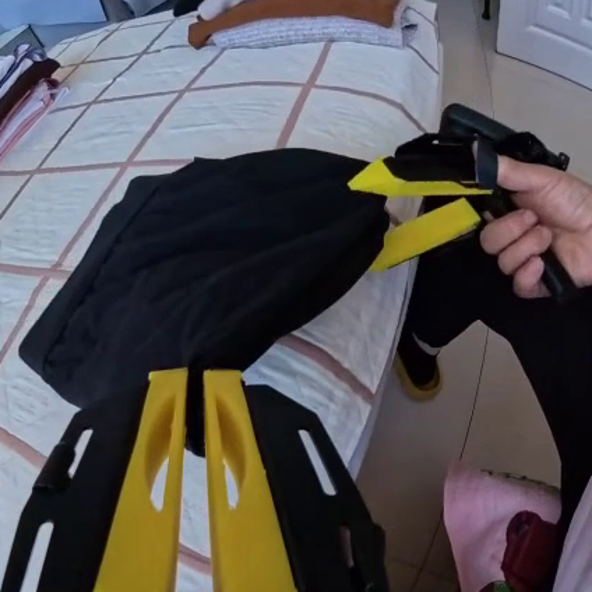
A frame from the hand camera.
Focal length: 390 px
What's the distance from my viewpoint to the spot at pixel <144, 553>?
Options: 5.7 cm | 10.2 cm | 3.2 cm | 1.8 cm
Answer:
5.7 cm
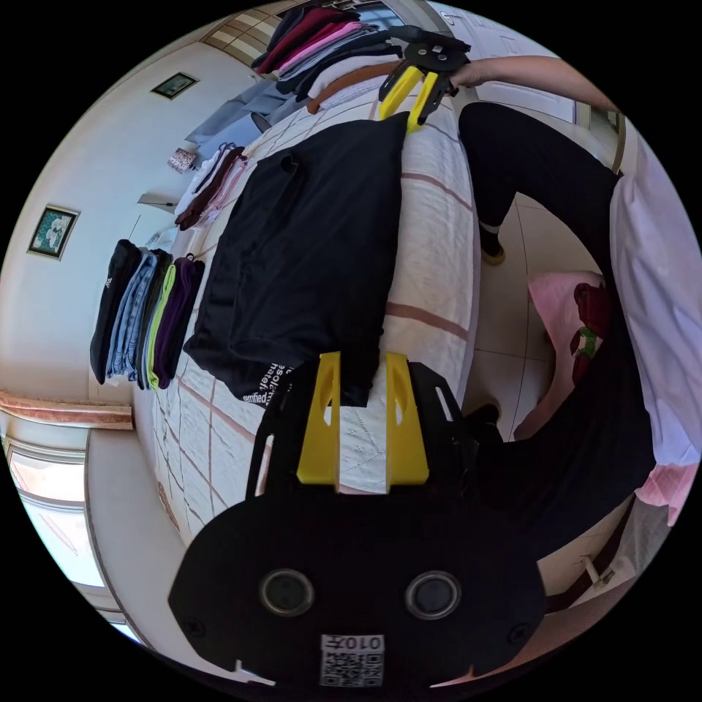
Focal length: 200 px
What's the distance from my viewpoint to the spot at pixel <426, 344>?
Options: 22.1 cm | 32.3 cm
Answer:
22.1 cm
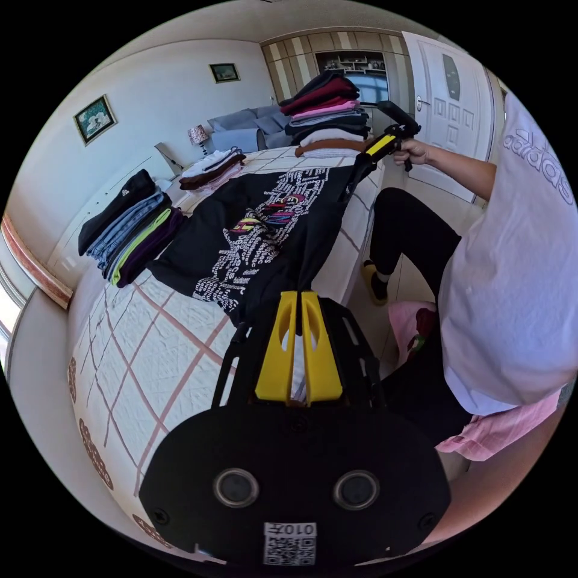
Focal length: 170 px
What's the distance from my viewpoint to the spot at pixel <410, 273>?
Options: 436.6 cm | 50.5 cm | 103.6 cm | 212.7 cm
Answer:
103.6 cm
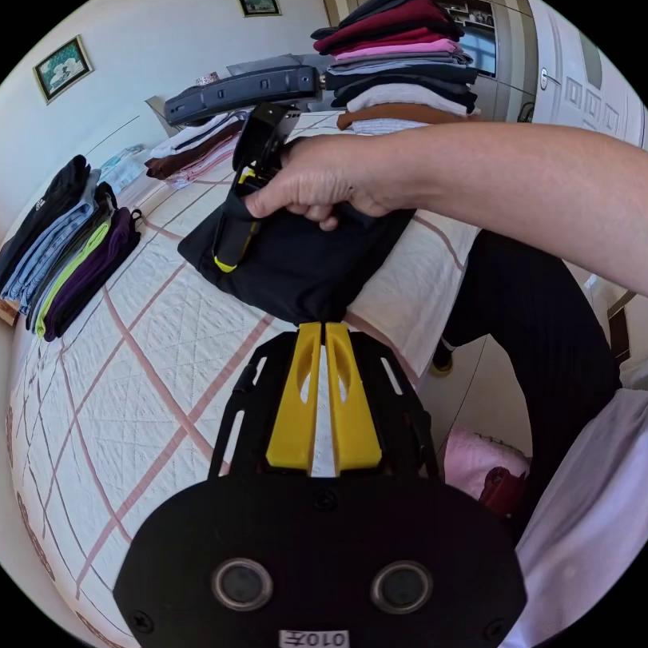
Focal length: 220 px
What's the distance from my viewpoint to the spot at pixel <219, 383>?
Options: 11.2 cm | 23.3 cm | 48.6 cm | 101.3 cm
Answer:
23.3 cm
